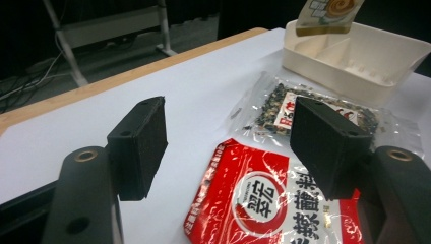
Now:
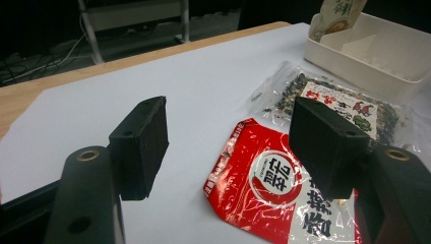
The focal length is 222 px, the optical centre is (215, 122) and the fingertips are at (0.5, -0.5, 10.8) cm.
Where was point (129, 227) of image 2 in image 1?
out of view
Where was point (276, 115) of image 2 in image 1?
[257, 132]
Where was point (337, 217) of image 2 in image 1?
[325, 241]
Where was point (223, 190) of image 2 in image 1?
[206, 223]
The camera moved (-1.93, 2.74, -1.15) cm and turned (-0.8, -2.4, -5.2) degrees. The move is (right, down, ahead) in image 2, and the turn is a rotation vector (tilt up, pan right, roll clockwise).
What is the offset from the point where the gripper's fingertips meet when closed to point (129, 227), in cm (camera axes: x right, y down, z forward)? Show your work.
In image 1: out of view, so can't triangulate
Depth ≈ 21.7 cm
Right of the camera ≈ -8.5 cm
Down from the camera ≈ 10.4 cm
From the fingertips = (right, down, depth) - fingertips = (-8.5, 10.4, 21.7) - (0.5, -0.5, 10.8) = (-9.0, 10.9, 10.9) cm
Is that point where the fingertips would close? no
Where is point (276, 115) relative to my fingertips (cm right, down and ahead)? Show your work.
In image 1: (257, 132)
Lens distortion: small
Without the rotation = (257, 132) rotated by (0.8, 2.4, 5.2) degrees = (266, 133)
Shift in y = 133 - 115 = 18 px
Pixels from centre = 133 - 122 = 11 px
Depth = (focal length × move down - pixels from centre × move ahead) / shift = (222 × 2.74 - 11 × (-1.15)) / 18 = (608.28 - (-12.65)) / 18 = 620.93 / 18 = 34.5 cm
Right of the camera = (x - centre x) × depth / focal length = (276 - 215) × 34.5 / 222 = 9.5 cm
Down from the camera = (y - centre y) × depth / focal length = (115 - 122) × 34.5 / 222 = -1.1 cm
From the fingertips = (right, down, depth) - fingertips = (9.5, -1.1, 34.5) - (0.5, -0.5, 10.8) = (9.0, -0.6, 23.7) cm
Is that point where the fingertips would close? no
